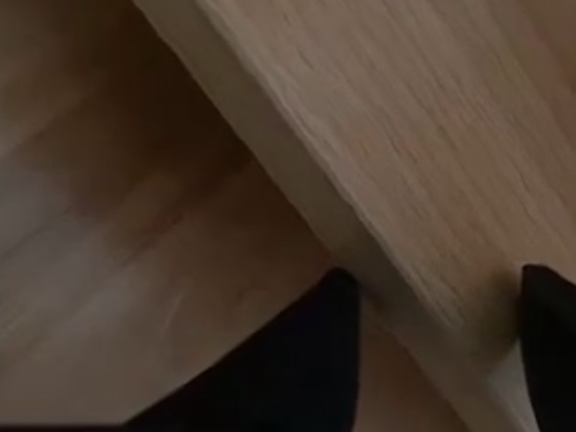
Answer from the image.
Q: What's the distance to the spot at pixel [392, 238] from the camera position?
A: 0.065 meters B: 0.096 meters C: 0.029 meters D: 0.043 meters
A: B
Q: Order the spot at pixel [552, 370] and the spot at pixel [471, 222] by distance to the camera: which is closest?
A: the spot at pixel [552, 370] B: the spot at pixel [471, 222]
A: A
Q: Which has the larger depth value, the spot at pixel [380, 244] or the spot at pixel [532, 23]?
A: the spot at pixel [532, 23] B: the spot at pixel [380, 244]
A: A
Q: What's the depth of the spot at pixel [453, 3] in this frame?
A: 0.115 meters B: 0.244 meters
A: A
Q: Give me the range from the camera to the spot at pixel [506, 205].
A: 0.046 meters B: 0.113 meters C: 0.029 meters D: 0.072 meters
A: B
